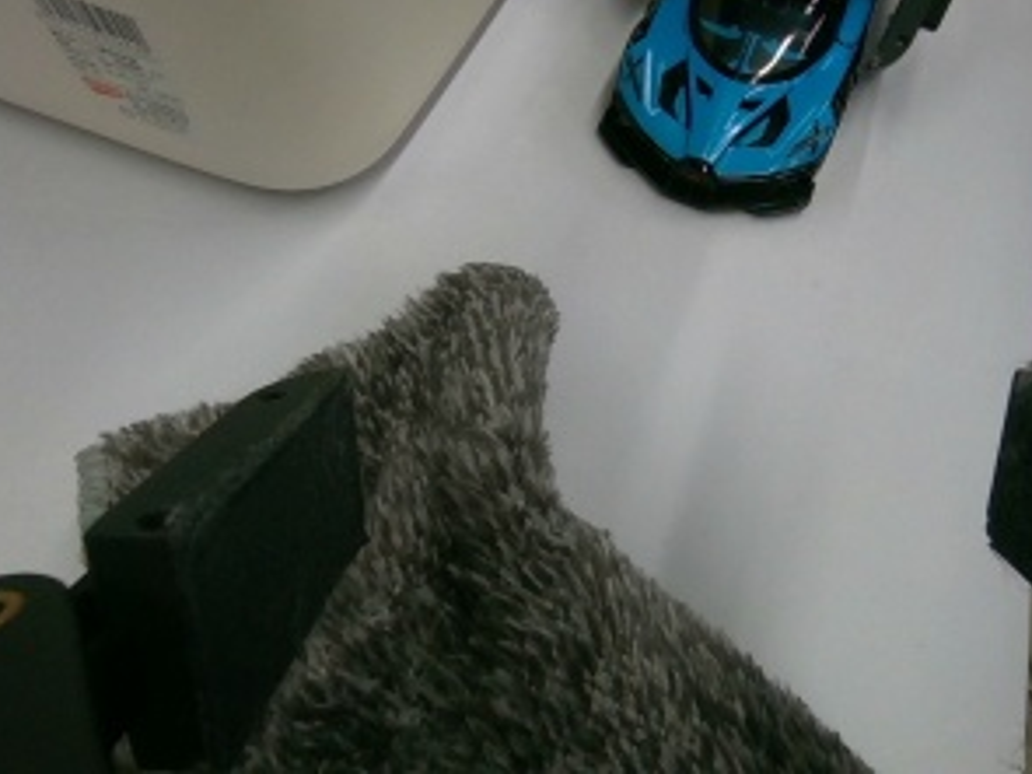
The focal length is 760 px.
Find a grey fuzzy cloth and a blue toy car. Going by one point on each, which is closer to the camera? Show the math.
Grey fuzzy cloth: at (502, 656), depth ≈ 9.9 cm
Blue toy car: at (736, 82), depth ≈ 22.0 cm
Depths: 9.9 < 22.0
Answer: grey fuzzy cloth
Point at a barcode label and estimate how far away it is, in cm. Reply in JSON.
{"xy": [61, 8], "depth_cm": 15.4}
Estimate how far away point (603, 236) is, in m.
0.219
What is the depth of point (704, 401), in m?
0.198
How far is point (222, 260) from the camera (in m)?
0.203
